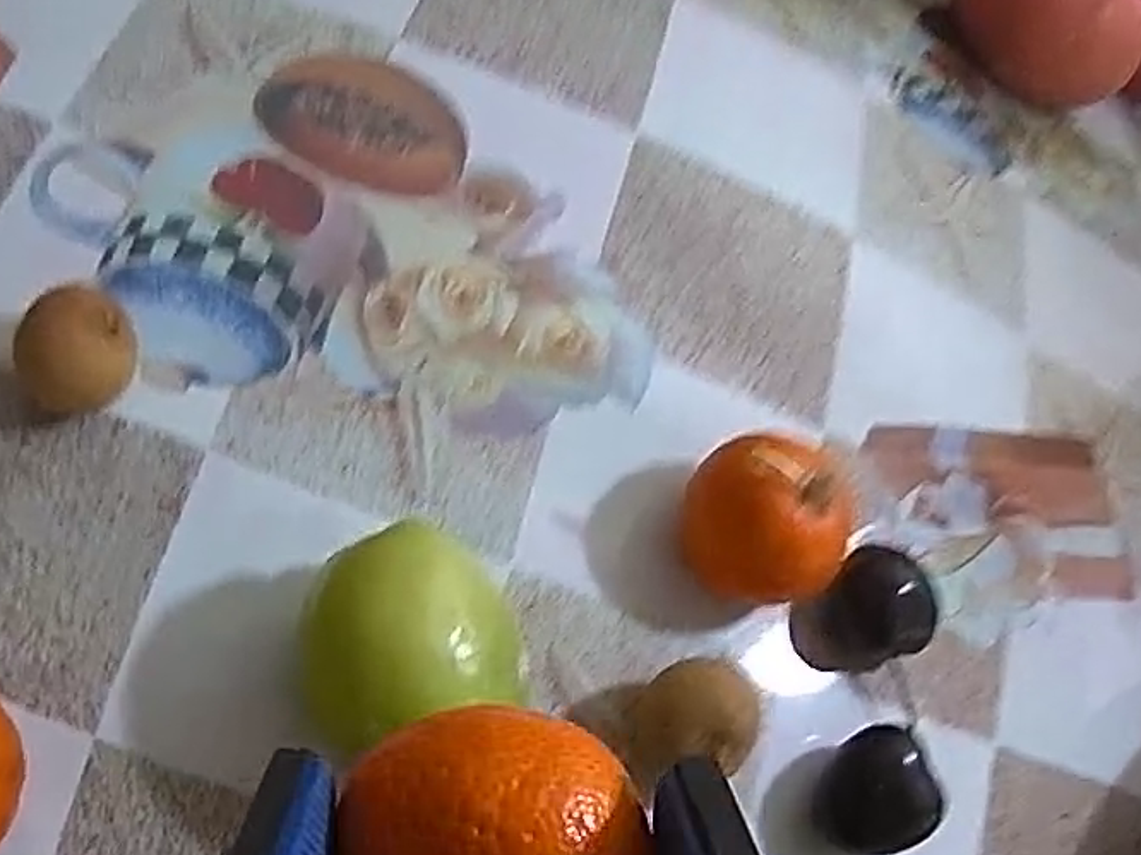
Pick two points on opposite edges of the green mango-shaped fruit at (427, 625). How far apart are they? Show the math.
Real size ≈ 3.8 cm
Opposite edges: (294, 671), (507, 598)
Apparent size = √((507 - 294)² + (671 - 598)²) = 225 px
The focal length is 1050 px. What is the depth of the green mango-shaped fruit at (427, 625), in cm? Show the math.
Distance from the camera = focal length × real size / apparent size = 1050 × 3.8 / 225 = 17.7 cm
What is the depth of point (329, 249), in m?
0.225
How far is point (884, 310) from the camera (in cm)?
26.3
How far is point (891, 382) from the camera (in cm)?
25.6
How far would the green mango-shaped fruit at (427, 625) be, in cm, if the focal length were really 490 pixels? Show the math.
Distance from the camera = focal length × real size / apparent size = 490 × 3.8 / 225 = 8.3 cm
